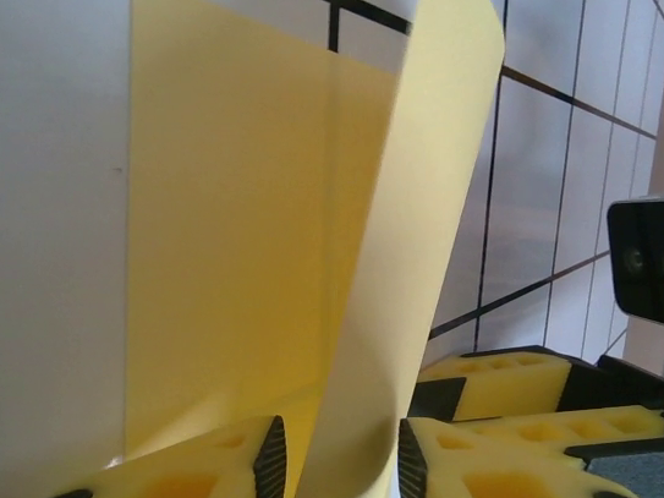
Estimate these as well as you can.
The distance from the camera to the point at (495, 340) exceeds that to the point at (215, 400) by 12.2 centimetres.
distance from the point at (235, 36) to the point at (495, 340) is roughly 18.4 centimetres
Taking depth into account, the point at (215, 400) and the point at (130, 77) are 6.8 centimetres apart.
The depth of the point at (129, 193) is 8.6 centimetres.
The distance between the lens and the point at (114, 100) is 8.2 centimetres.
